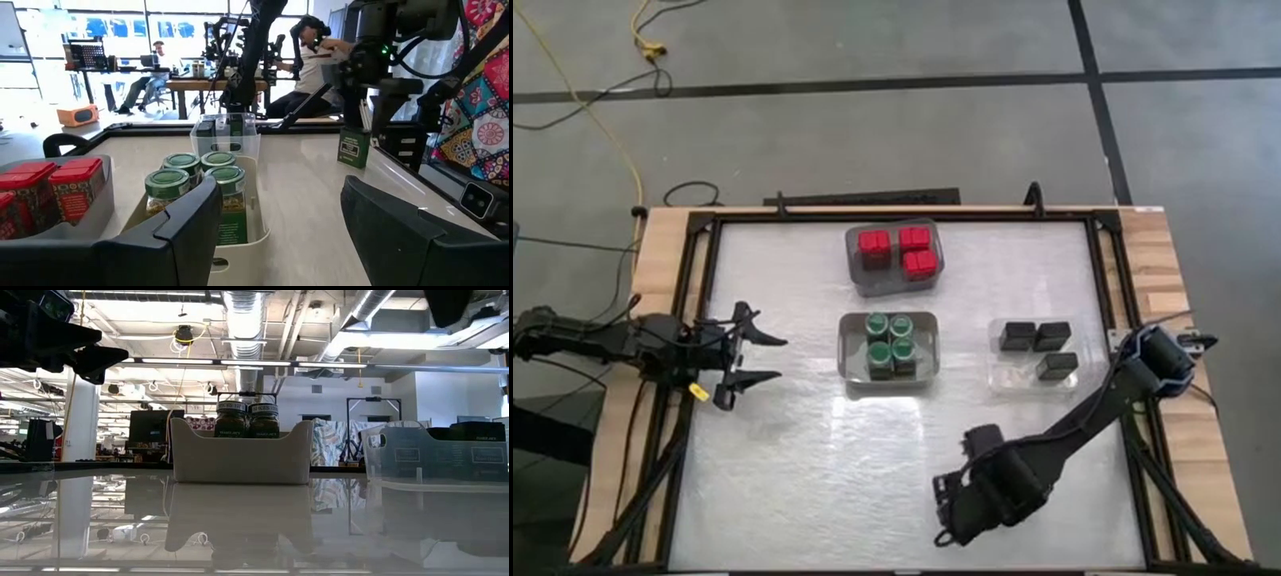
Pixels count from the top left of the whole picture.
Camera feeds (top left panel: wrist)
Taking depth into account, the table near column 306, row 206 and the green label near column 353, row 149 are 0.206 metres apart.
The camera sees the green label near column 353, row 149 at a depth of 0.568 metres.
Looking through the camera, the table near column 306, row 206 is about 0.438 metres away.
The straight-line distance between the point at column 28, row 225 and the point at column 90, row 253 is 0.389 metres.
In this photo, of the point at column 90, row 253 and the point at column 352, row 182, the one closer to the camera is the point at column 90, row 253.
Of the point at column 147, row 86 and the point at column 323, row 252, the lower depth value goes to the point at column 323, row 252.
